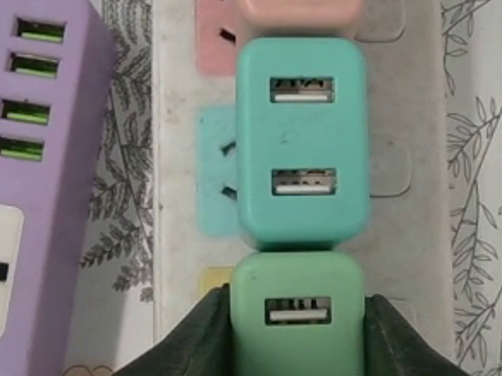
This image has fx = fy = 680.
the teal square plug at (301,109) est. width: 25 millimeters
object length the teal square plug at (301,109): 41 millimeters
